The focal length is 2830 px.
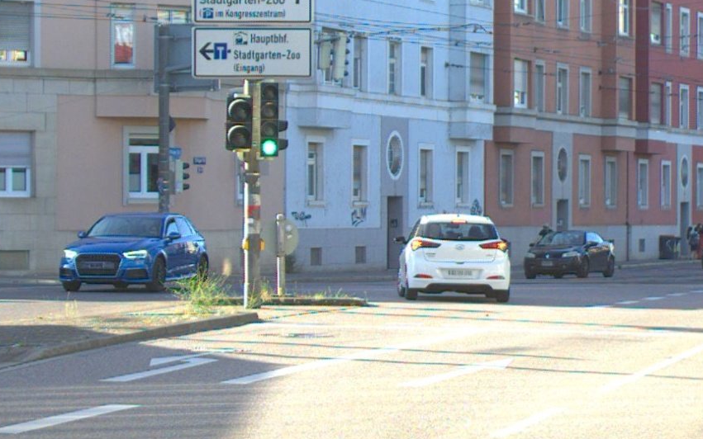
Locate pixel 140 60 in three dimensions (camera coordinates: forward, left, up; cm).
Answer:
(7472, 554, 415)

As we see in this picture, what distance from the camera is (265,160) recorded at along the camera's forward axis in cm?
7908

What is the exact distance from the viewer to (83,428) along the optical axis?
61.9 feet

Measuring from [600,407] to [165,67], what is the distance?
53.6 meters

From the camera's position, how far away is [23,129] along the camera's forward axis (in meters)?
73.2

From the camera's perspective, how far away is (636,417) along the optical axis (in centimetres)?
2089

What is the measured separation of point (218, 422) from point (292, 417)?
576mm

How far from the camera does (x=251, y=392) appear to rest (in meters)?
22.8

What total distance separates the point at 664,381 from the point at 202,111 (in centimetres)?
5145

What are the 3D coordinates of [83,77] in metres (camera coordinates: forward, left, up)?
(74.06, 6.99, 3.66)

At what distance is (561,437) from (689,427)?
4.50ft

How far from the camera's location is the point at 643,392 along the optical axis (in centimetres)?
2366

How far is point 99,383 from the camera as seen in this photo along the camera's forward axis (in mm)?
23465

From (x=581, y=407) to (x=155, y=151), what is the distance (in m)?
54.1

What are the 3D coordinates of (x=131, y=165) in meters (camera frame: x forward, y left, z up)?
(74.87, 5.80, 1.42)

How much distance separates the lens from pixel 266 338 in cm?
3075

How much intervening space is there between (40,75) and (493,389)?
50.7 metres

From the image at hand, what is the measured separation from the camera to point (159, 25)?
74.8 m
